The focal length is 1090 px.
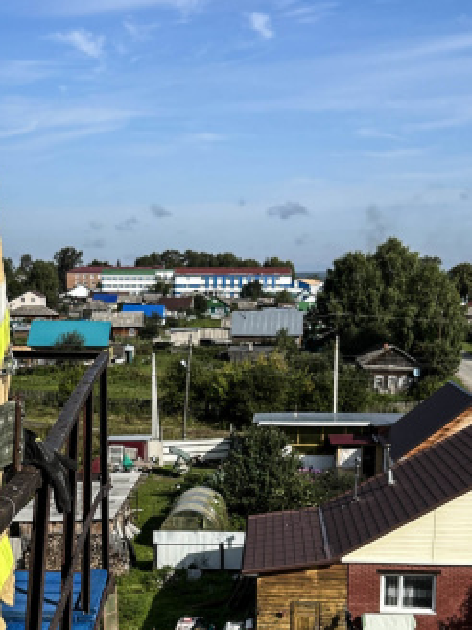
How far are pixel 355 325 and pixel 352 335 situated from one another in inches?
24.1

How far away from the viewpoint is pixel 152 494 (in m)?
34.0

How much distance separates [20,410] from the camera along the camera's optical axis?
2.28 meters

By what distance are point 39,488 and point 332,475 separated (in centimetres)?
3114

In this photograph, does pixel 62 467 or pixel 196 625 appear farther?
pixel 196 625

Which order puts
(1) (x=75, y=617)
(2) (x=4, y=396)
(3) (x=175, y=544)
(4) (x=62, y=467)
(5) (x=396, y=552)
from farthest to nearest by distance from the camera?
(3) (x=175, y=544) > (5) (x=396, y=552) > (1) (x=75, y=617) > (4) (x=62, y=467) > (2) (x=4, y=396)

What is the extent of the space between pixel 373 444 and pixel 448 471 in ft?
55.2

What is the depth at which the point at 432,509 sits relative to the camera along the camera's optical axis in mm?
19118

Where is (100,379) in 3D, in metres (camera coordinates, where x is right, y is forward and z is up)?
(-0.45, 3.66, -0.22)

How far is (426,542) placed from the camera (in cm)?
1927

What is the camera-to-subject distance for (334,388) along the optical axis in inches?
1717

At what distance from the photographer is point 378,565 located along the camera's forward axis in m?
19.1

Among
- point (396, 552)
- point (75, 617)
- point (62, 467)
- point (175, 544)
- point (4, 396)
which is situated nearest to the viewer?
point (4, 396)

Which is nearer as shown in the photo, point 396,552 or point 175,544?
point 396,552

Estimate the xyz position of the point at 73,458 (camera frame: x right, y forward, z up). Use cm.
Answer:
(-49, 328, -43)

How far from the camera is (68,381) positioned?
5170 cm

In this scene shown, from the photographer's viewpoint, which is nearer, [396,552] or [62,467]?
[62,467]

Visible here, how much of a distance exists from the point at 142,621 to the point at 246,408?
27.3 metres

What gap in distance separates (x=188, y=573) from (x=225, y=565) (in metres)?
0.91

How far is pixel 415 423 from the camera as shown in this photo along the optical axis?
3021cm

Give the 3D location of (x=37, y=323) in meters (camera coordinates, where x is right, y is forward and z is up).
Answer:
(-11.59, 64.00, -0.54)

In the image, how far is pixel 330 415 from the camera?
40.1 metres

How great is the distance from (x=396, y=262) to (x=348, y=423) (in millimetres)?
29087
